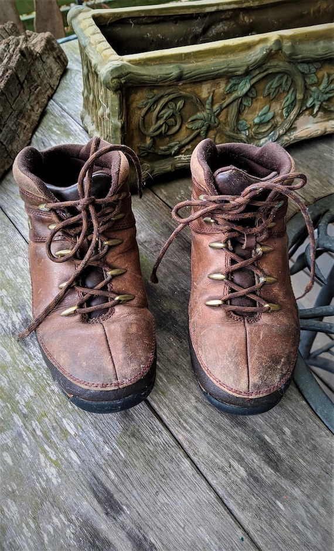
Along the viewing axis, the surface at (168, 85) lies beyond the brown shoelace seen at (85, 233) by 142mm.
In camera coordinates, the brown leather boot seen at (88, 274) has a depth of 557mm.
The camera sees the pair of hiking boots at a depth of 558mm.
